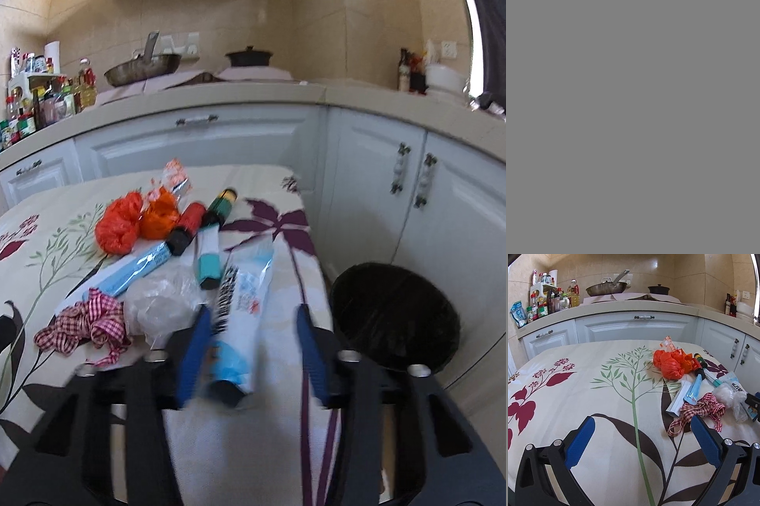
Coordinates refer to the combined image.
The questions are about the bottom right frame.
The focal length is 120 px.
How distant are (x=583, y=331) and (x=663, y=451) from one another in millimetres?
677

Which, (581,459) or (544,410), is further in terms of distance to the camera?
(544,410)

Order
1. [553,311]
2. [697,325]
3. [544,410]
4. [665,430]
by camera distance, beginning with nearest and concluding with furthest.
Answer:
[665,430] → [544,410] → [553,311] → [697,325]

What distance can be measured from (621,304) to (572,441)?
0.652 meters

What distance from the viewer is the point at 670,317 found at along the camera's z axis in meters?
0.655

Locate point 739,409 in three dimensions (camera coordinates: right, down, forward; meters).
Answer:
(0.167, 0.047, 0.130)

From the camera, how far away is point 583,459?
0.108m

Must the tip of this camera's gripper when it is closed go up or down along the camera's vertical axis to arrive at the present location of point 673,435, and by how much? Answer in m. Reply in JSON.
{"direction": "down", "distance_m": 0.030}

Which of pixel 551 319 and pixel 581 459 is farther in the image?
pixel 551 319

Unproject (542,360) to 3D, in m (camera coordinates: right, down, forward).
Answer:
(-0.368, -0.080, 0.370)

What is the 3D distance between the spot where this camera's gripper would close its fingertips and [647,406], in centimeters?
5.1

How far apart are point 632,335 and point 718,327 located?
21.20 inches

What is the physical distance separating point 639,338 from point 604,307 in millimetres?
284

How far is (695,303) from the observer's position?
77.1 cm

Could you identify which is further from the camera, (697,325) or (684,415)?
(697,325)

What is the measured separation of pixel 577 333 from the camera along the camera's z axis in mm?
586

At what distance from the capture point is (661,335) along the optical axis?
0.719 m

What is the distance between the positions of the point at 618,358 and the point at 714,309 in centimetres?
99.2

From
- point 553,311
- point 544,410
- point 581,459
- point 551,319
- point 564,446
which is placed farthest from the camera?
point 553,311

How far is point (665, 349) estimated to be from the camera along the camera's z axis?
318 mm

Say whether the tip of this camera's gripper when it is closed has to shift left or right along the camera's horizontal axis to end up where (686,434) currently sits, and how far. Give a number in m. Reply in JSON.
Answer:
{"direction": "right", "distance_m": 0.059}

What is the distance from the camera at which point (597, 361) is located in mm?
315

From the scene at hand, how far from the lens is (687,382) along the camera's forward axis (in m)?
0.209

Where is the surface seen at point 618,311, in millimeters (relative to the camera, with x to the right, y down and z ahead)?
(-90, -374, 575)

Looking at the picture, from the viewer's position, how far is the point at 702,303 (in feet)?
2.279

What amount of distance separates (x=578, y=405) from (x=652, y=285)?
1.310 m

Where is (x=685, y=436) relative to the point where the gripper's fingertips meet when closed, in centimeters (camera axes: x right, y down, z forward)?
(5.7, 3.4, 0.2)
